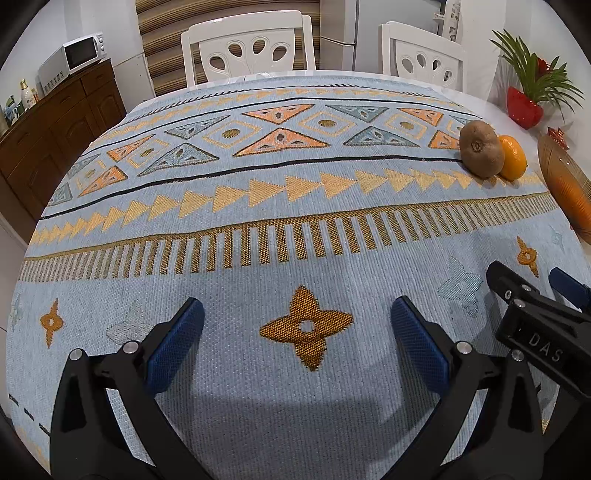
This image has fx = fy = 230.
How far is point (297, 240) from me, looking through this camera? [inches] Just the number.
5.3

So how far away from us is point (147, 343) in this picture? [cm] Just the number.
6.6

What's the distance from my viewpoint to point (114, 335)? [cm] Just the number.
9.5

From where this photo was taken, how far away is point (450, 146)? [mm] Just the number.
209

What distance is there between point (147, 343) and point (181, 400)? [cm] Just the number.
4.2

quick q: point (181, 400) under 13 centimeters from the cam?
Yes.

